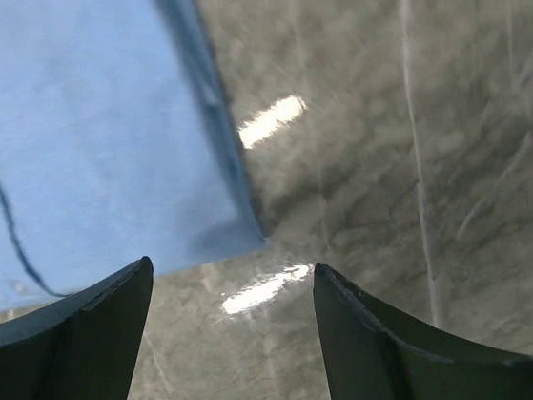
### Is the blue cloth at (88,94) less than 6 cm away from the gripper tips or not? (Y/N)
N.

